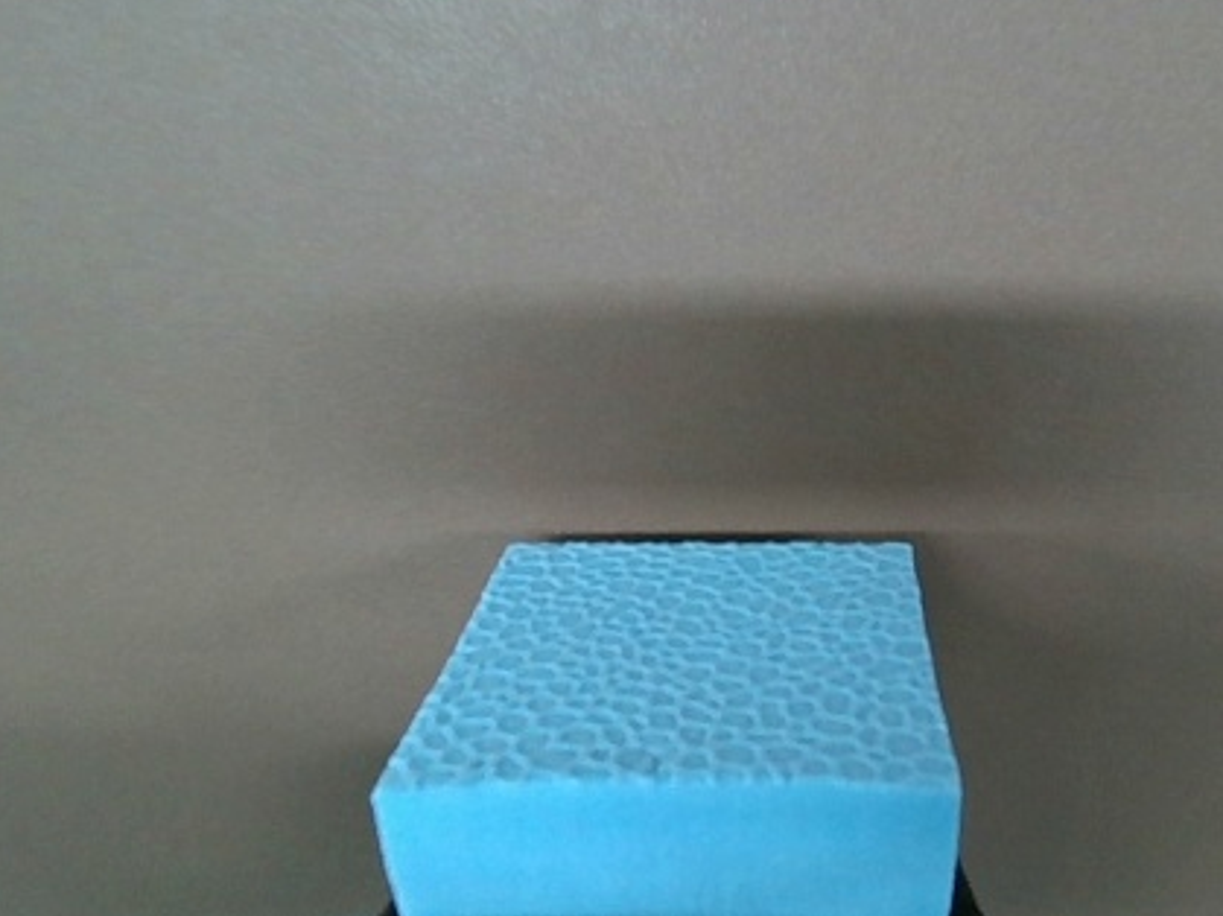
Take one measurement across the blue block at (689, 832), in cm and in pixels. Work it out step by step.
True size ≈ 5.7 cm
Edge pixels: (380, 832), (955, 832)
Size in the image = 955 - 380 = 575 px
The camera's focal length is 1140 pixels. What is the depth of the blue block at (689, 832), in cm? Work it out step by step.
Distance = focal length · true size / size in the image = 1140 · 5.7 / 575 = 11.3 cm
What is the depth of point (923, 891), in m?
0.12
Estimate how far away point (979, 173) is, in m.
0.16
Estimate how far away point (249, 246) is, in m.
0.16
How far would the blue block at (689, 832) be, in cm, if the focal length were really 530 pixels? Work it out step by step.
Distance = focal length · true size / size in the image = 530 · 5.7 / 575 = 5.3 cm
